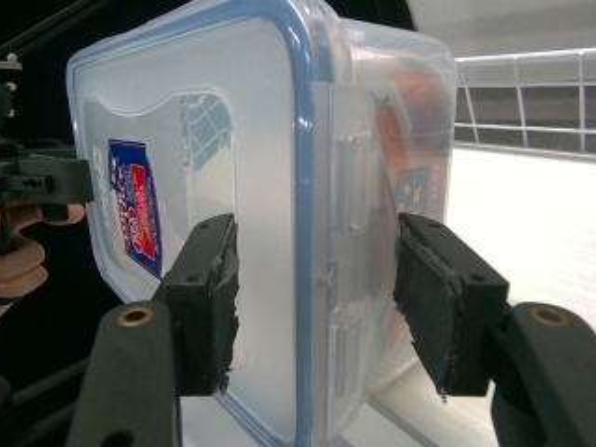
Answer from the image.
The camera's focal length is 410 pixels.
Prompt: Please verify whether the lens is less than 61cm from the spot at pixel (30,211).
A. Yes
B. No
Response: A.

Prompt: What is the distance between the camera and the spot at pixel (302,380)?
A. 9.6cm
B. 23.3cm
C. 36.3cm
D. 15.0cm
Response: A.

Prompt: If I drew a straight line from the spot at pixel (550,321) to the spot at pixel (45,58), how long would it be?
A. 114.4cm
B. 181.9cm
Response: A.

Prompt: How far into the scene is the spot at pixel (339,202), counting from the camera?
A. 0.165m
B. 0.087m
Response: B.

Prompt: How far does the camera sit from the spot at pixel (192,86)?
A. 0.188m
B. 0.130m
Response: B.

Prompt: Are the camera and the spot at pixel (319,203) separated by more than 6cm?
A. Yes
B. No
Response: A.

